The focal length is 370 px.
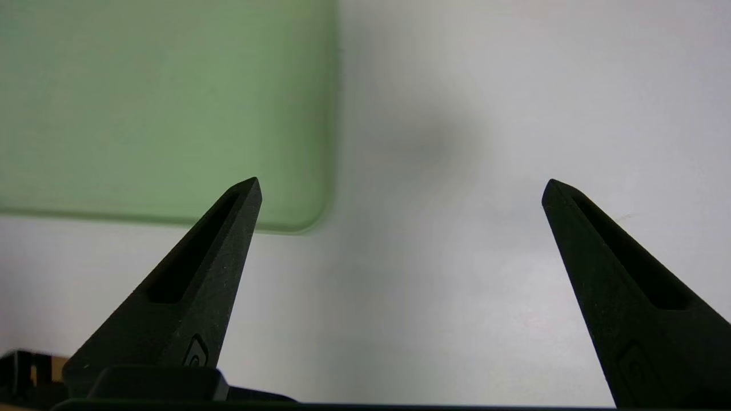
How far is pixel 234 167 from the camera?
0.997 ft

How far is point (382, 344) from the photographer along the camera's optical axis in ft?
0.95

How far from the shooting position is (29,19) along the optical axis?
339mm

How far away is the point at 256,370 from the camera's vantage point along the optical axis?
31.8cm

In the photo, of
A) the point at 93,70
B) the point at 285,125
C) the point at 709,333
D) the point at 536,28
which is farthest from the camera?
the point at 93,70

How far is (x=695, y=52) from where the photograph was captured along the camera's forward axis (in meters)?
0.23

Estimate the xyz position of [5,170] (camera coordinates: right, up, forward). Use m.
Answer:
(-0.357, 0.036, 0.362)

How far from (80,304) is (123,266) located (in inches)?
2.67

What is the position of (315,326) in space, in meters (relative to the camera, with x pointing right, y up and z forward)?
(-0.043, -0.097, 0.301)

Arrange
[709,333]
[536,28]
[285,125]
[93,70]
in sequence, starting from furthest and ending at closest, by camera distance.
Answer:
[93,70]
[285,125]
[536,28]
[709,333]

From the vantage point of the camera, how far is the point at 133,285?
1.118ft

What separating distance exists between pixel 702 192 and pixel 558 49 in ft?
0.42

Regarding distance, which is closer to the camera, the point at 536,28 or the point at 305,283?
the point at 536,28

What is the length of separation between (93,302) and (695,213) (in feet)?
1.63

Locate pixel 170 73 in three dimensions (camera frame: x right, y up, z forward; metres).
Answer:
(-0.167, 0.114, 0.310)

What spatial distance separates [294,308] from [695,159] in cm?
29.9

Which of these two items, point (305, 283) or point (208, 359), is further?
point (305, 283)

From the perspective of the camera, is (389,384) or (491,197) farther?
(389,384)

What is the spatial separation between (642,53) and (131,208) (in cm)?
41.3

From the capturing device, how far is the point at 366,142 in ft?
0.92

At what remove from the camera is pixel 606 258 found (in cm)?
8.4

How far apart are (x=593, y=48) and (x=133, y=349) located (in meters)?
0.29

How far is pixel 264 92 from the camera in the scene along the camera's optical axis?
292mm
